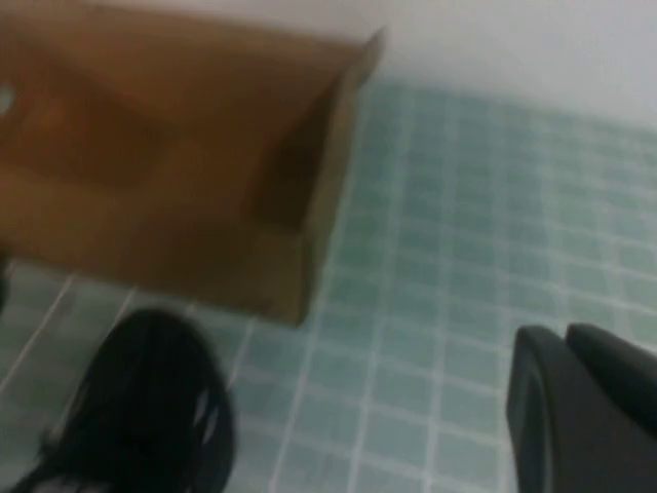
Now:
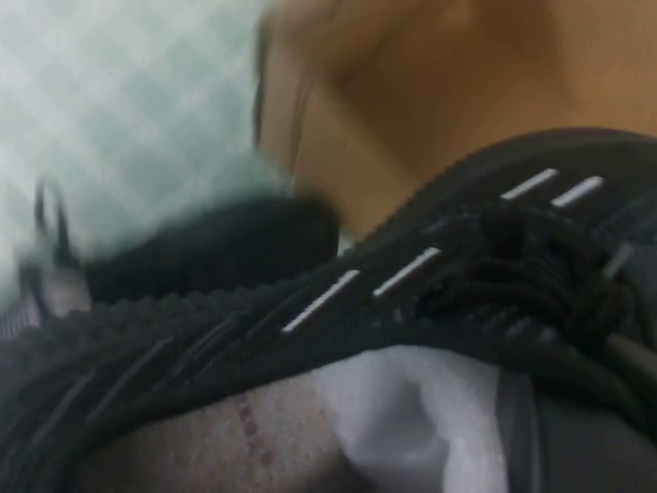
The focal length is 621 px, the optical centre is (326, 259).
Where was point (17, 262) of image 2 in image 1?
out of view
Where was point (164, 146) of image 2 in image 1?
out of view
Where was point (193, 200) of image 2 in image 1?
out of view
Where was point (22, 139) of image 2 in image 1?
out of view
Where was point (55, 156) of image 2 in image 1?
out of view
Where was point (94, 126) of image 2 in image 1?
out of view
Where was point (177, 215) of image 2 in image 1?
out of view
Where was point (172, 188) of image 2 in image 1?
out of view
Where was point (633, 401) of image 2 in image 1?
on the gripper
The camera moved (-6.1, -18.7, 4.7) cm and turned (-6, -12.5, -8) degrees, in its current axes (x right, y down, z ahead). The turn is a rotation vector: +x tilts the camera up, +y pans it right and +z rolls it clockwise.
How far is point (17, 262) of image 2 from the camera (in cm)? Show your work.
Same point in image 1: out of view, so can't triangulate
Estimated depth ~ 55.5 cm
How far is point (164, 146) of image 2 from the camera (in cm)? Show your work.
Same point in image 1: out of view, so can't triangulate
Estimated depth ~ 61.0 cm
